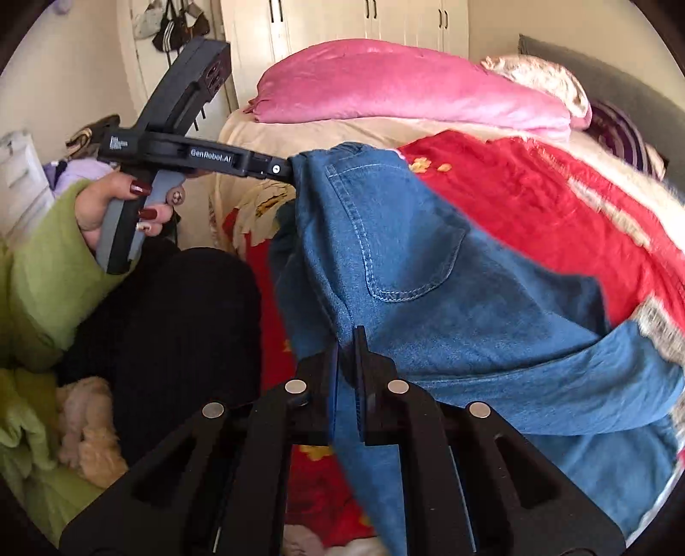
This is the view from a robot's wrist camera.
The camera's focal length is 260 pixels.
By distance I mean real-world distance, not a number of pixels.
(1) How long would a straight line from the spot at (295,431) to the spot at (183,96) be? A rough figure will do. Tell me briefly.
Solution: Straight line: 192 millimetres.
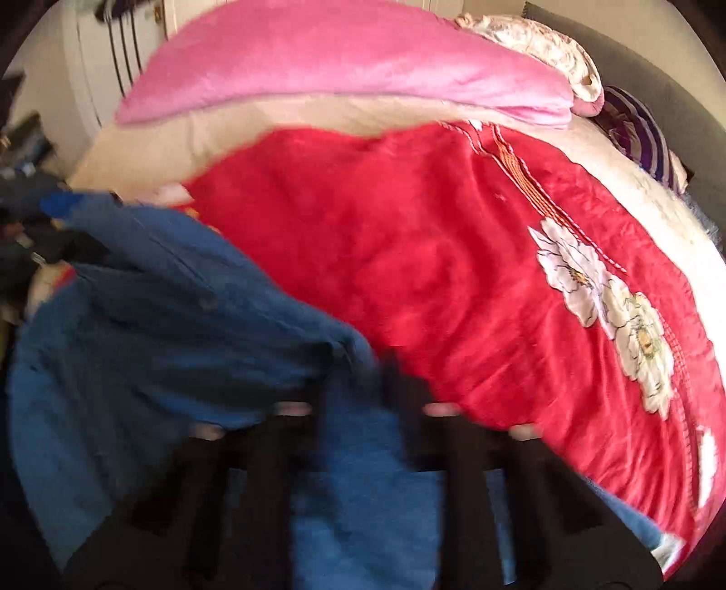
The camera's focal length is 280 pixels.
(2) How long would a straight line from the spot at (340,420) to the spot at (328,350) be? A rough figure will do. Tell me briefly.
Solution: Straight line: 29 millimetres.
